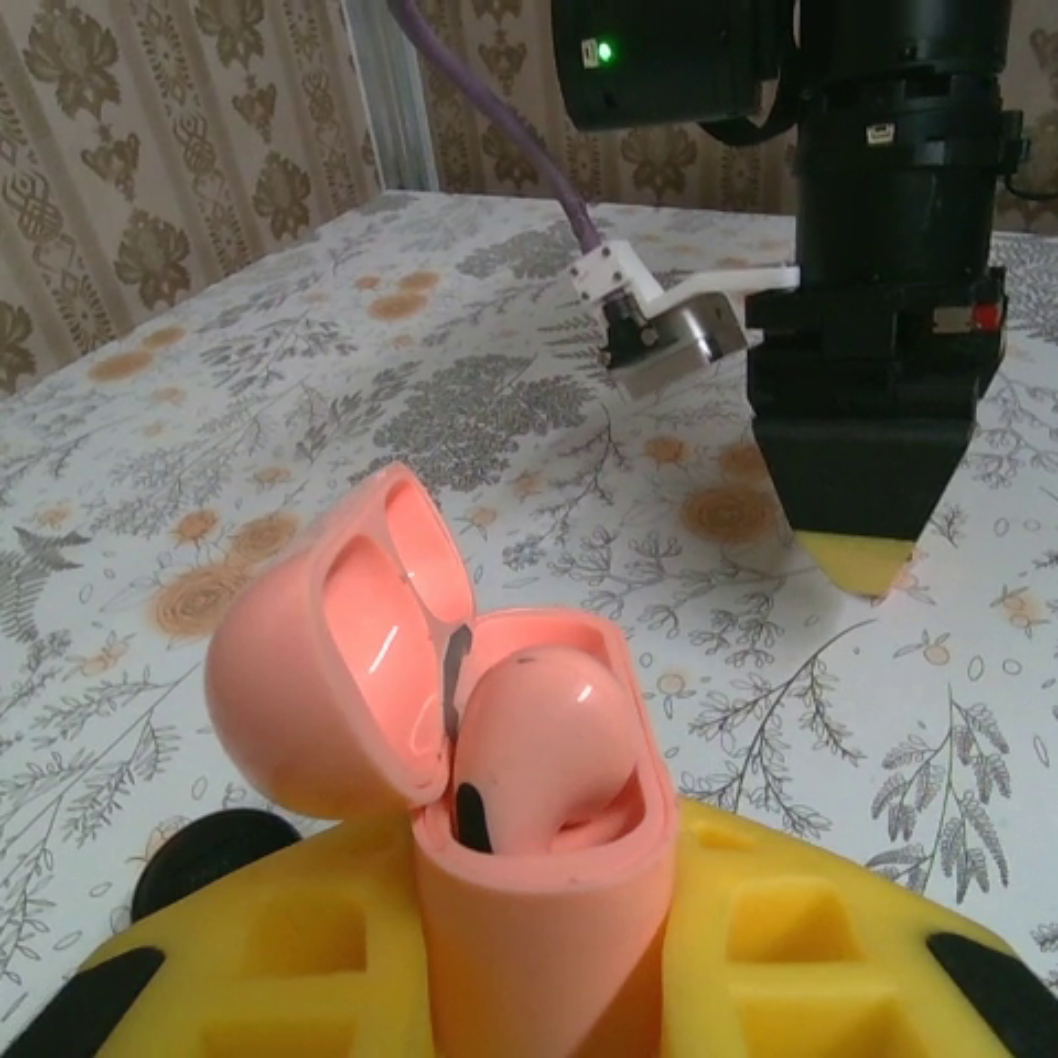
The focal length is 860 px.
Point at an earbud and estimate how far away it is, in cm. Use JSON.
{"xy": [547, 754], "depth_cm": 6.6}
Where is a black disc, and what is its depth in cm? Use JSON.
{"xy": [223, 843], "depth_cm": 23.9}
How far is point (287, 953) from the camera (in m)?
0.070
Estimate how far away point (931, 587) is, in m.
0.312
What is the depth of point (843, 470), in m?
0.249
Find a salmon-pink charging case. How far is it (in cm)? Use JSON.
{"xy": [331, 673], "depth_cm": 5.6}
